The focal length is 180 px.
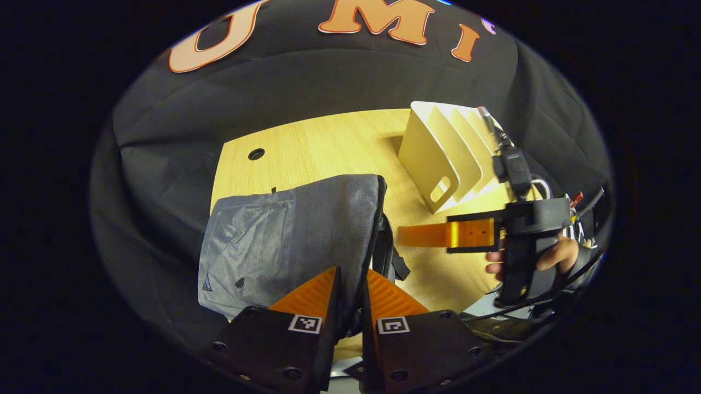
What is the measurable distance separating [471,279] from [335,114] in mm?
720

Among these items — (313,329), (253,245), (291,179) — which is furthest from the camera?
(291,179)

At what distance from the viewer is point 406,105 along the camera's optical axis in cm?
59.1

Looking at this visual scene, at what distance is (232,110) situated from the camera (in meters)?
0.382

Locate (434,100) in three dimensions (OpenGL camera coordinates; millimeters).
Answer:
(340, 454, -539)

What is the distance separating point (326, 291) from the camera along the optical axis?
0.330ft

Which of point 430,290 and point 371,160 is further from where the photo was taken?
point 371,160

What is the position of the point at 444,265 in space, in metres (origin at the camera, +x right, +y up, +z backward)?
(0.205, -0.162, -0.316)

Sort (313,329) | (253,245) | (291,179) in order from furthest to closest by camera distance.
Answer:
(291,179)
(253,245)
(313,329)

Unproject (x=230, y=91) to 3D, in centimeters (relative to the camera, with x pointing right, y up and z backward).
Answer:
(-34.1, 35.2, -31.5)

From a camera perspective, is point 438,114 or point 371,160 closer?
point 438,114

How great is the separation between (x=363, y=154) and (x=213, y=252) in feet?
1.513

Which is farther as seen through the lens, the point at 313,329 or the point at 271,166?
the point at 271,166

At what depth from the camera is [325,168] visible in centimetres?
43.4

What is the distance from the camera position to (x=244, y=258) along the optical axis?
27.4cm

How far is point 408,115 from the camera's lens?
602 mm

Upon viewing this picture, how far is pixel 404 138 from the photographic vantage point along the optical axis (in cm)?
40.2

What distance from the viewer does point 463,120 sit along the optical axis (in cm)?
35.0

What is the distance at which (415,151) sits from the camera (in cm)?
37.6

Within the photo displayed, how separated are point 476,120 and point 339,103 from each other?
0.458 m

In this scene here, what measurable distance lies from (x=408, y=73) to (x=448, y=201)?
20.18 inches

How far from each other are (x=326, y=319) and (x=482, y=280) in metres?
0.427

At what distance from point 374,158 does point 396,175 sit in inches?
3.29
